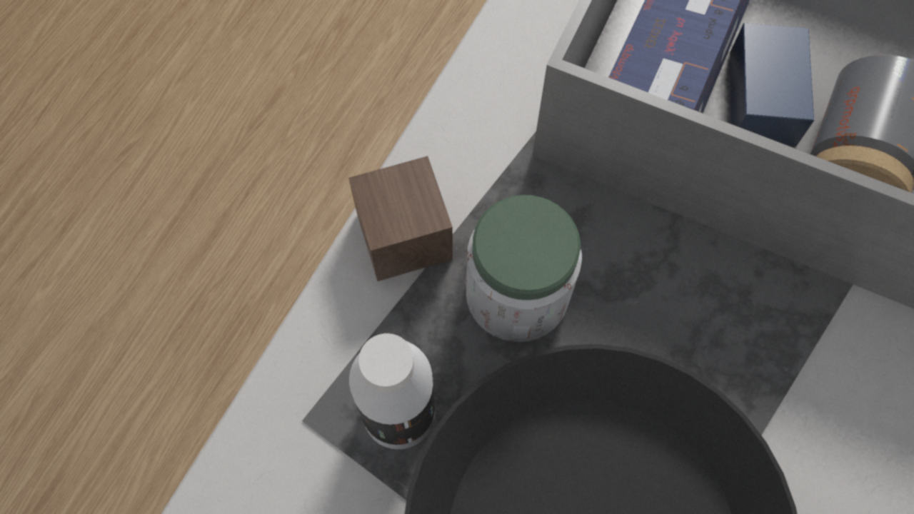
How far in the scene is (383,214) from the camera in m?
0.62

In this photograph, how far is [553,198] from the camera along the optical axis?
0.69m

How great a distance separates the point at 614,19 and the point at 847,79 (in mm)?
187

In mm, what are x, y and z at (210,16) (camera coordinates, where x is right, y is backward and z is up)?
(-470, -1749, 458)

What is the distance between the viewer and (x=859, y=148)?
2.044 ft

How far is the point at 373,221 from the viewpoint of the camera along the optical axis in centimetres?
61.7

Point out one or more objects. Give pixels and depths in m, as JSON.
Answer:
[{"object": "bottle", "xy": [393, 391], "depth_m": 0.516}]

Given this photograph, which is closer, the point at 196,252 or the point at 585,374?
the point at 585,374

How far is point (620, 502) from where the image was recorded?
1.963ft

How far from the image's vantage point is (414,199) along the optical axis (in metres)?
0.62

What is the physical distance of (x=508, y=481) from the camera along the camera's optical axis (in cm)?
60.3

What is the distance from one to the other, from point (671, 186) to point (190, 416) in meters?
1.03

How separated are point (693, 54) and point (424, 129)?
0.21 m

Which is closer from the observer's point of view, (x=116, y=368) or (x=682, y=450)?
(x=682, y=450)

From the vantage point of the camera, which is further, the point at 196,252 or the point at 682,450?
the point at 196,252

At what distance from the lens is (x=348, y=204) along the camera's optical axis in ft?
5.24

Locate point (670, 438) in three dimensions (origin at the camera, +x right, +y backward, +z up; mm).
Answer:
(143, -614, -122)

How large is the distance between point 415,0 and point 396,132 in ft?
0.96
